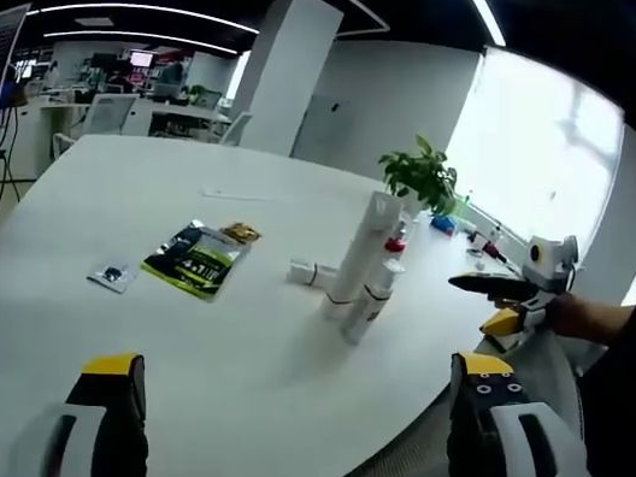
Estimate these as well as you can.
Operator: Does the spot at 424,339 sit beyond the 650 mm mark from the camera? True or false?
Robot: false
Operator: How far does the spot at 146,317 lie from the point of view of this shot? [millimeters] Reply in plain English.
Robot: The depth of the spot at 146,317 is 227 mm.
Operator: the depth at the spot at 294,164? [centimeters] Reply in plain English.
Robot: In this image, the depth of the spot at 294,164 is roughly 119.4 cm.
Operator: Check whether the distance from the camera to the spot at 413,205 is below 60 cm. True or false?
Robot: false
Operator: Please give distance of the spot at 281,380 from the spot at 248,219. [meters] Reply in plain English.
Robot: From the spot at 281,380 to the spot at 248,219 it is 0.359 m.
